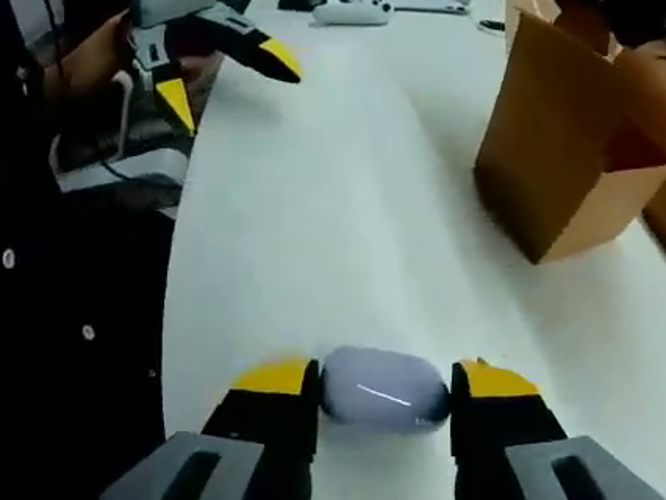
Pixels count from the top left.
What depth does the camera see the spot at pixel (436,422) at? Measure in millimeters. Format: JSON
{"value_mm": 99}
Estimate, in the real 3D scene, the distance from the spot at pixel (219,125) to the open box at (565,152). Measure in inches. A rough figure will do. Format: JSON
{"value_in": 10}
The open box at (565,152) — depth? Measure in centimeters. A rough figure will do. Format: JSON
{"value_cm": 13}
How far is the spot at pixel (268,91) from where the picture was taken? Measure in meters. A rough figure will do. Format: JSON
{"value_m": 0.30}
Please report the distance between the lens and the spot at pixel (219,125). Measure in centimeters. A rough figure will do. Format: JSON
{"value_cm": 27}
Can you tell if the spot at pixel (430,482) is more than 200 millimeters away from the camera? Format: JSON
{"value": false}
